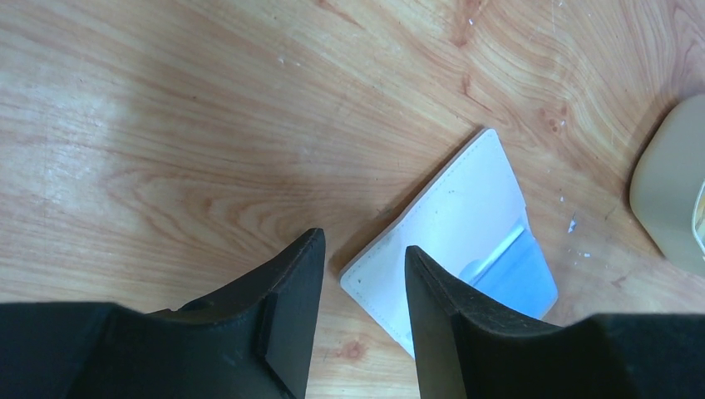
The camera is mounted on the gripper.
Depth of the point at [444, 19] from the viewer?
approximately 149 millimeters

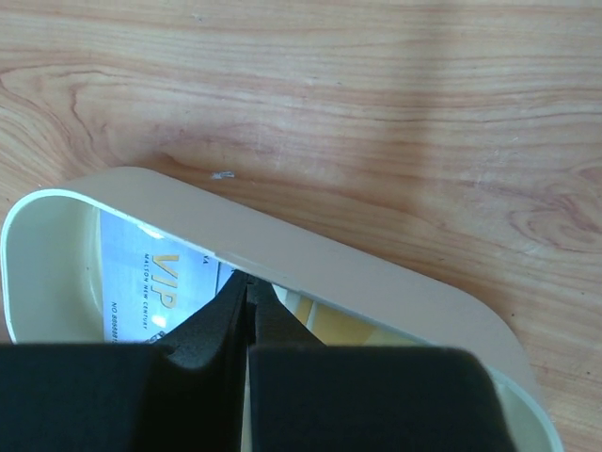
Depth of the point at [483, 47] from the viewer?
approximately 117 millimeters

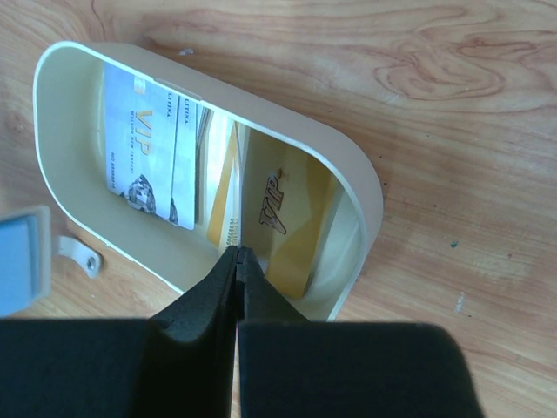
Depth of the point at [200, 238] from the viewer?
approximately 219 millimeters

